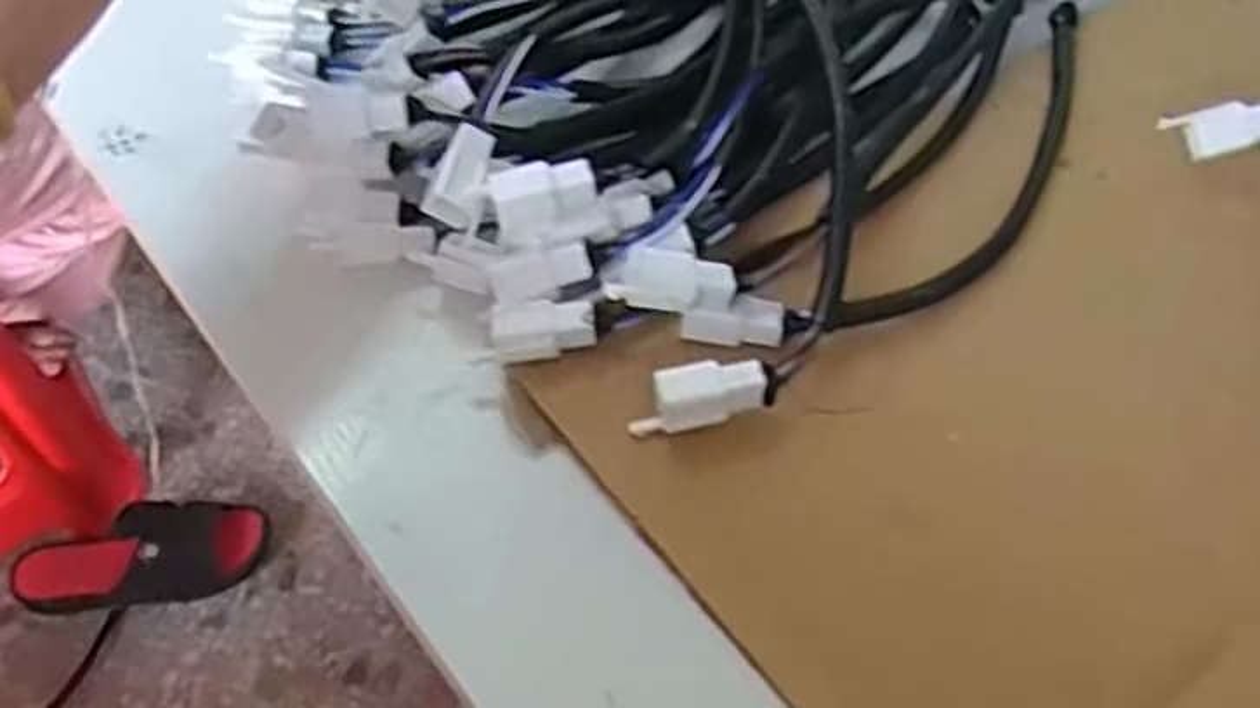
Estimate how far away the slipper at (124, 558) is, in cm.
110.4
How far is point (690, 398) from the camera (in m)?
0.329
